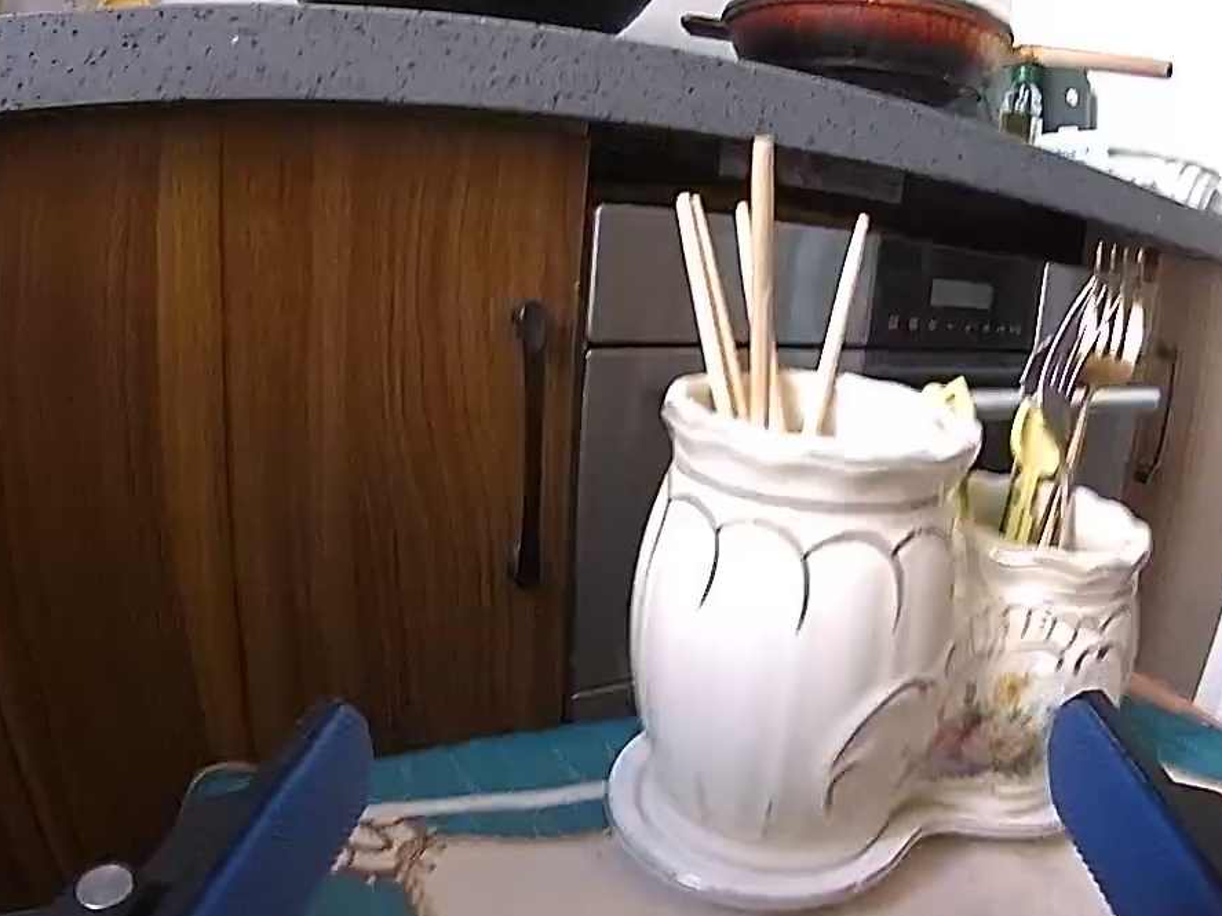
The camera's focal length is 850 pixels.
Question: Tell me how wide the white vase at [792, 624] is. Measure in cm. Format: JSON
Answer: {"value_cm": 8.6}

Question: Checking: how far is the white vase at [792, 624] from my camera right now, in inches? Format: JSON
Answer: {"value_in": 7.8}

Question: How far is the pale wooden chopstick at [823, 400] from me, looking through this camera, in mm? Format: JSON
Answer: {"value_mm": 254}

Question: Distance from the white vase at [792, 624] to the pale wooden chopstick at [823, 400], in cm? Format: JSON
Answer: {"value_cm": 8.3}

